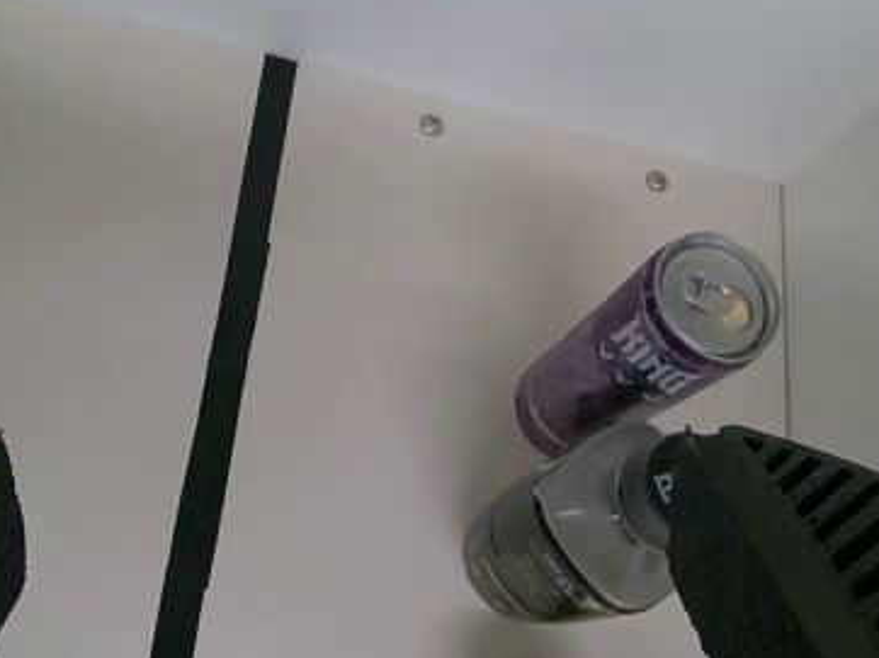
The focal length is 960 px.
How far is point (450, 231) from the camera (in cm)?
52.3
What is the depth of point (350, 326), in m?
0.491
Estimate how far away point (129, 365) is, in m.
0.456
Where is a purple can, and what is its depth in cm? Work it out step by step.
Location: (695, 312)
Edge pixels: (603, 303), (684, 396)
Size in pixels = sqrt((684 - 603)^2 + (396 - 303)^2) = 123 px
True size ≈ 5.1 cm
Depth = focal length * true size / size in pixels = 960 * 5.1 / 123 = 39.8 cm
